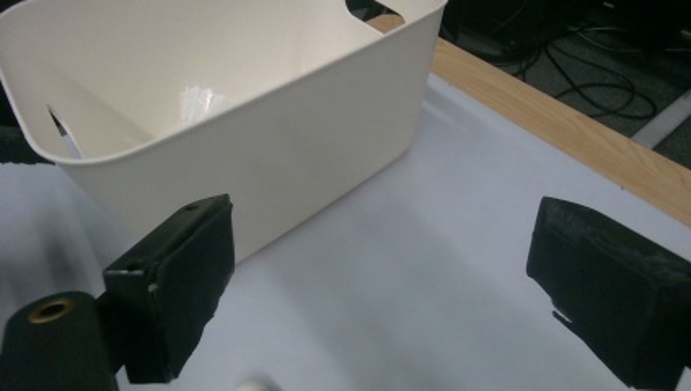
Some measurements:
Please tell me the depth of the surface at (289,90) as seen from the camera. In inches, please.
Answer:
Close to 7.1 inches.
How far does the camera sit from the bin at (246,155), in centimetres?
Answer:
19.4 centimetres.
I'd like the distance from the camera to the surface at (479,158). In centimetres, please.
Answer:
34.0 centimetres from the camera.
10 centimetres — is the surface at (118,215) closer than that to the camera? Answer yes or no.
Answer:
No.
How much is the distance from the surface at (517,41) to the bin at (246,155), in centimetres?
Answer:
Roughly 159.2 centimetres in a straight line.
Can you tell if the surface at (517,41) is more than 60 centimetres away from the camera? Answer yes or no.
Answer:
Yes.
